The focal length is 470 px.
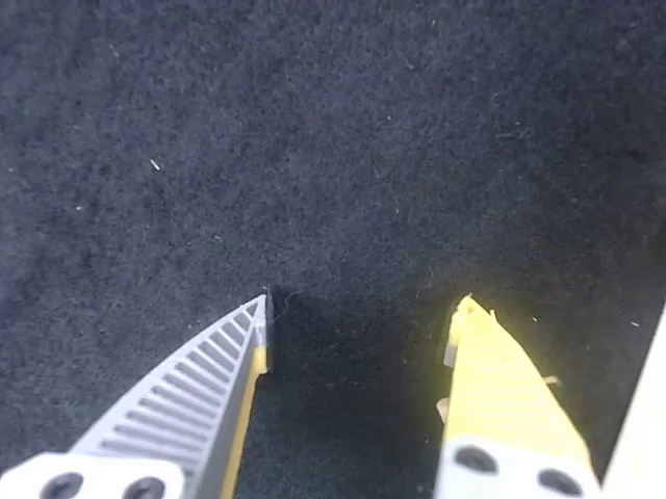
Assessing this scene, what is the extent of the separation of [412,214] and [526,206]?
31 mm

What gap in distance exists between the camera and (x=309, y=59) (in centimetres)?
12.0

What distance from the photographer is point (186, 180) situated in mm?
123

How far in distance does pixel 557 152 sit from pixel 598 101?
0.66 inches

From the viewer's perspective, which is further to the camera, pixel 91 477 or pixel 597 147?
pixel 597 147

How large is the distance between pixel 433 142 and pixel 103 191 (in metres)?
0.087

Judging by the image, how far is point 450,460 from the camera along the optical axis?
74 millimetres

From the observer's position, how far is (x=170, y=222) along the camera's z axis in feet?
0.408

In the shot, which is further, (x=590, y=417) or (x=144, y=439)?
(x=590, y=417)

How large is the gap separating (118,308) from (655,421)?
15.0cm

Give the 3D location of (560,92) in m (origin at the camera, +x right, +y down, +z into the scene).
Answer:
(0.060, -0.041, 0.124)

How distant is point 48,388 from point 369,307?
91 mm

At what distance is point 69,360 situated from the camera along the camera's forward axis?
128 mm

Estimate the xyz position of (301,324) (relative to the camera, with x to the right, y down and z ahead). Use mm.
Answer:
(-9, 21, 129)

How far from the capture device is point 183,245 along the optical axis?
0.125 meters

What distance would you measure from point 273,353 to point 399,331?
0.035m

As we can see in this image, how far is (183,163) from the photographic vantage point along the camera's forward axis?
12.3cm

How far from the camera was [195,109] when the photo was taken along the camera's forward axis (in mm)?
121

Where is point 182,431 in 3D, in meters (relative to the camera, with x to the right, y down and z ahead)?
(-0.026, 0.032, 0.083)

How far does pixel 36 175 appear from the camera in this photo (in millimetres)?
122

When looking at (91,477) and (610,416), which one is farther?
(610,416)
